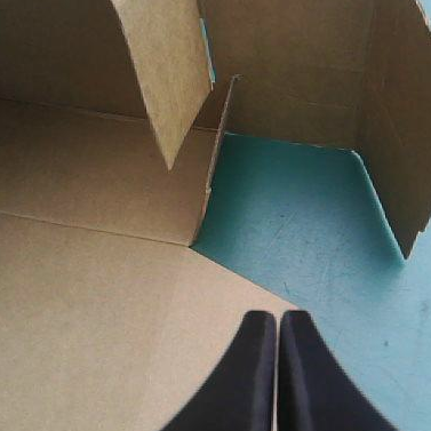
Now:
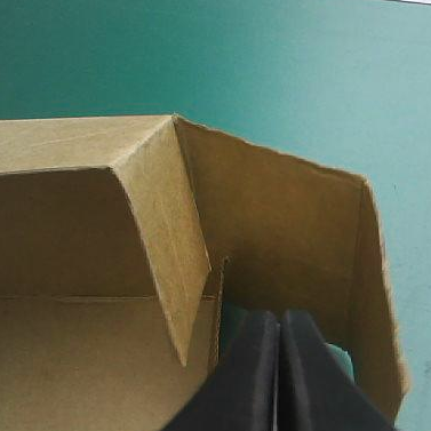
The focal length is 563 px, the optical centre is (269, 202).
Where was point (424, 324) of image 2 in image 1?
[422, 265]
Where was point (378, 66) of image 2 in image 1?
hidden
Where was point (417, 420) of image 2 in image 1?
[413, 358]
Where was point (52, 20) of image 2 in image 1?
out of view
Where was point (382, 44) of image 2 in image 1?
out of view
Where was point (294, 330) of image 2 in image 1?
on the gripper
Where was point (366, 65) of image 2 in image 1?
hidden
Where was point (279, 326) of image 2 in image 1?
on the gripper
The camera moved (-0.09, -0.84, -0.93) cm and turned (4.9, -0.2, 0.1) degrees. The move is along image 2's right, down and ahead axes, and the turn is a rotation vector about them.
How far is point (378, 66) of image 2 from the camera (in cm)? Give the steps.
Match in image 1: hidden, so can't triangulate
Estimated depth ≈ 52.3 cm
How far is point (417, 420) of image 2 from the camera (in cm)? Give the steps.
Match in image 1: (413, 358)
Lens distortion: small
With the camera's turn undone = (413, 358) rotated by (-4.9, 0.2, -0.1) degrees = (419, 411)
Shift in y = 411 − 420 = -9 px, too small to triangulate
Estimated depth ≈ 37.2 cm
